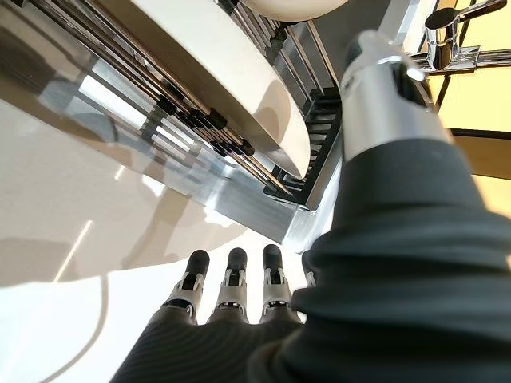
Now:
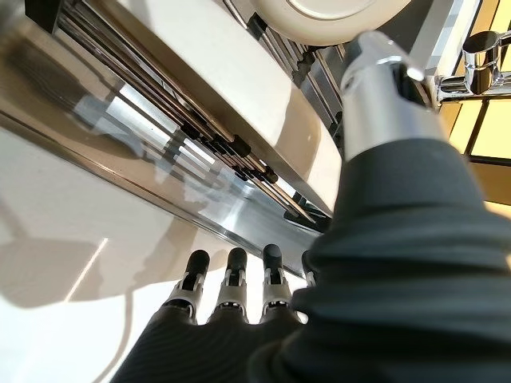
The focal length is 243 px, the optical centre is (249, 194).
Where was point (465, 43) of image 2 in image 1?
[428, 20]
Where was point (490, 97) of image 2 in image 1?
[452, 72]
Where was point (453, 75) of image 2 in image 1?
[418, 52]
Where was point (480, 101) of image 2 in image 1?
[442, 76]
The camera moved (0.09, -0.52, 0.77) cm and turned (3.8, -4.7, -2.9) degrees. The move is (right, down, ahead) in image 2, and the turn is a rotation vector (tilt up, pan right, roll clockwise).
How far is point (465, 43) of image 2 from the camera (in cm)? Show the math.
Match in image 1: (428, 20)
Lens distortion: small
With the camera's turn undone = (428, 20) rotated by (-3.8, 4.7, 2.9) degrees = (460, 43)
Shift in x = 460 - 465 = -5 px, too small to triangulate
Depth by eye ≈ 31.7 cm
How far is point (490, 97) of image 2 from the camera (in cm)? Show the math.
Match in image 1: (452, 72)
Lens distortion: small
With the camera's turn undone = (452, 72) rotated by (-3.8, 4.7, 2.9) degrees = (487, 94)
Shift in x = 487 - 490 = -3 px, too small to triangulate
Depth by eye ≈ 34.6 cm
